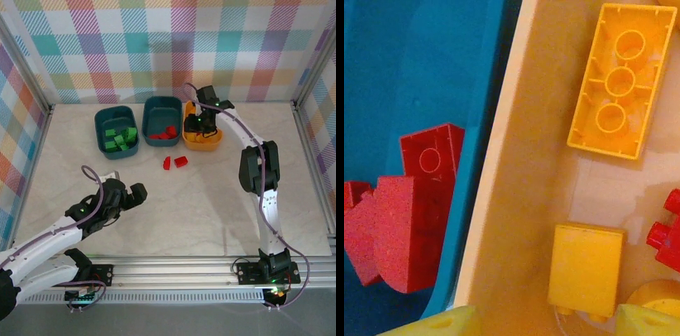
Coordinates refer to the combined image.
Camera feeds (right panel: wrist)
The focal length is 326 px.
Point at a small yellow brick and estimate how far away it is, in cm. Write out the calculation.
Position in the image: (587, 269)
Edges: (578, 310), (591, 225)
Size in pixels = sqrt((591 - 578)^2 + (310 - 225)^2) = 86 px
True size: about 3.9 cm
Depth = focal length * true size / size in pixels = 326 * 3.9 / 86 = 14.8 cm
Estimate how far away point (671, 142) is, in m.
0.153
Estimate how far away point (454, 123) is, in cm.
18.7
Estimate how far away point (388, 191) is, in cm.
13.4
